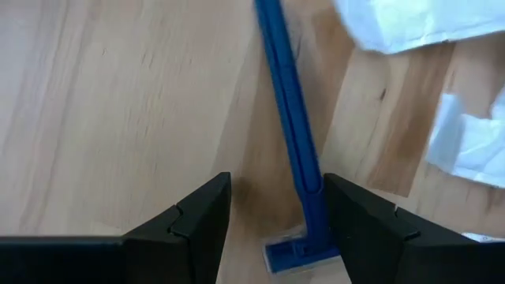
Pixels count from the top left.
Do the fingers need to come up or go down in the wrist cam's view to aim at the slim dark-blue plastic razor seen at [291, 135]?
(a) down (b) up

b

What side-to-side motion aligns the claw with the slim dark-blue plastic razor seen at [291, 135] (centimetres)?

right: 0.5 cm

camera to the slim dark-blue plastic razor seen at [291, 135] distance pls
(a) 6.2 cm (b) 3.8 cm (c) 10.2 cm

c

